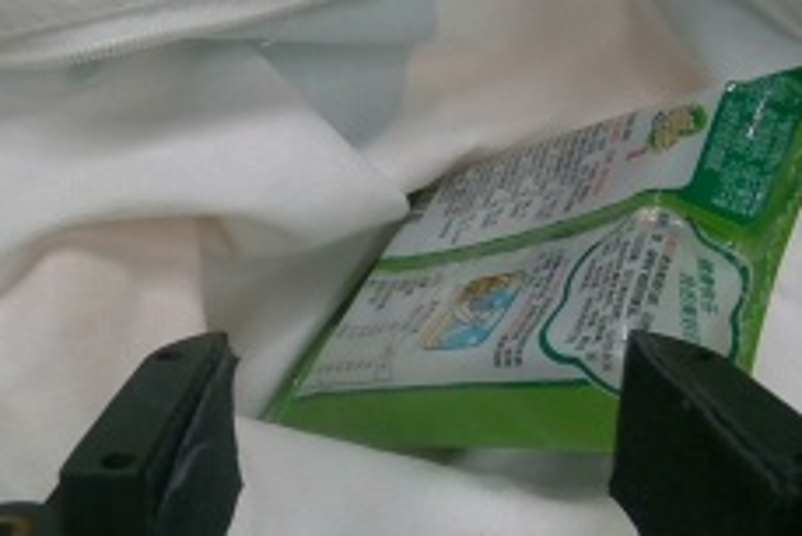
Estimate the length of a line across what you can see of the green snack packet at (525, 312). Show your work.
True span ≈ 13.8 cm
Edges: (279, 399), (791, 219)
Span in pixels = √((791 − 279)² + (399 − 219)²) = 543 px
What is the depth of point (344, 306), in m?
0.242
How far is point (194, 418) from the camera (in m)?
0.085
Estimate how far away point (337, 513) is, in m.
0.183
